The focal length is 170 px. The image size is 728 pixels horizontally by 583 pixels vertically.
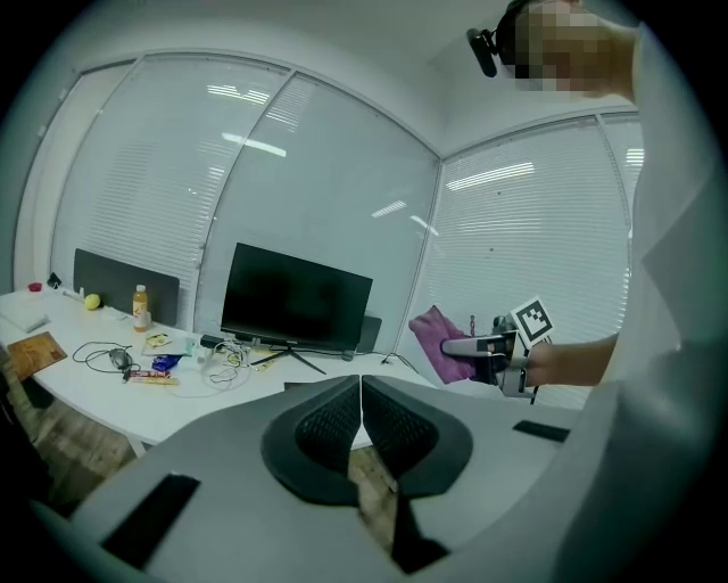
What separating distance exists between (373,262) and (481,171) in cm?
97.2

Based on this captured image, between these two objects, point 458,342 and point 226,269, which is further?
point 226,269

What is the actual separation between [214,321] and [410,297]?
3.896 feet

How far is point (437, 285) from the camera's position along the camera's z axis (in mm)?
1058

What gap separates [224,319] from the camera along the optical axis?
576 mm

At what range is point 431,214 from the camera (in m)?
1.19

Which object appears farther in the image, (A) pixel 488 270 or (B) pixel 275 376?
(A) pixel 488 270

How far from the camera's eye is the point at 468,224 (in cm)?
93.0

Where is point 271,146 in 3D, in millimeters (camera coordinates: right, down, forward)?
(-467, -748, 666)

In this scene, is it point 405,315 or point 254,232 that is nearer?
point 254,232

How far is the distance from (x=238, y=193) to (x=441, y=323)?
3.181 ft

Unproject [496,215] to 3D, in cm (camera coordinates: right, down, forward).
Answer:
(75.3, -42.3, 77.1)

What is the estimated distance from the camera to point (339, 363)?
2.814 ft

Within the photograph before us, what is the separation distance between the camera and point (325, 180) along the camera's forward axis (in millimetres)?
829

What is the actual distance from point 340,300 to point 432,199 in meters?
1.08

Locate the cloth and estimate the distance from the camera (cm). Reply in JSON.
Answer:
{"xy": [436, 342], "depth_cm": 27.9}

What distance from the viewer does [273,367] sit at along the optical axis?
637 millimetres

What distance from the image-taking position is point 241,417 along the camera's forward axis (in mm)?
49
